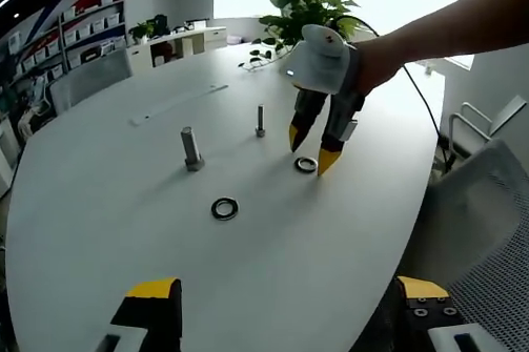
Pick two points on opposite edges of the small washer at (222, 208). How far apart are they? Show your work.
Actual span ≈ 3.4 cm
Opposite edges: (211, 208), (238, 208)
Span in pixels = 238 − 211 = 27 px
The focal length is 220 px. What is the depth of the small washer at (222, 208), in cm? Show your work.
Distance from the camera = focal length × actual span / span in pixels = 220 × 3.4 / 27 = 27.7 cm
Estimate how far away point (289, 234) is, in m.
0.249
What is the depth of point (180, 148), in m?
0.360
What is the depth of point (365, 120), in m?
0.467
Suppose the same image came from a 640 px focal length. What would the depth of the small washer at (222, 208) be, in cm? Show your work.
Distance from the camera = focal length × actual span / span in pixels = 640 × 3.4 / 27 = 80.6 cm
